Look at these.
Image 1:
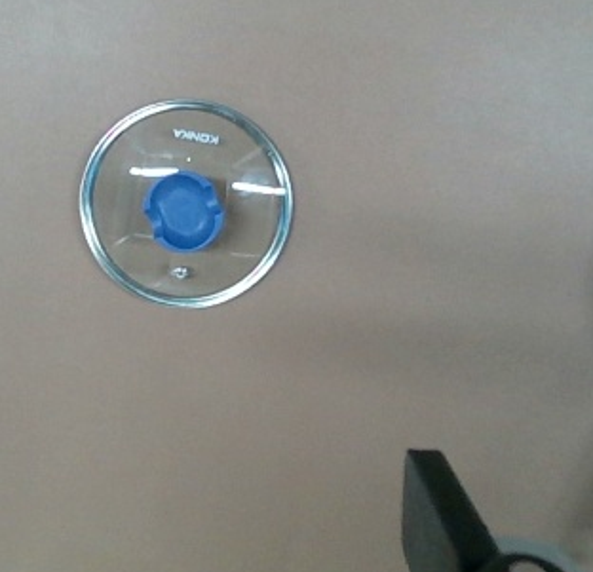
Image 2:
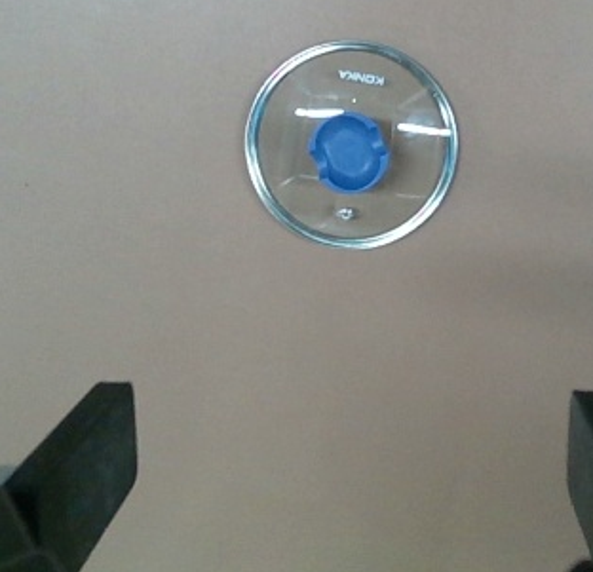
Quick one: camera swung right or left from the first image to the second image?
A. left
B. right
A
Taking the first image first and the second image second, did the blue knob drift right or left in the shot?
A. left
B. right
B
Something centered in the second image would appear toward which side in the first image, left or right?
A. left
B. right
A
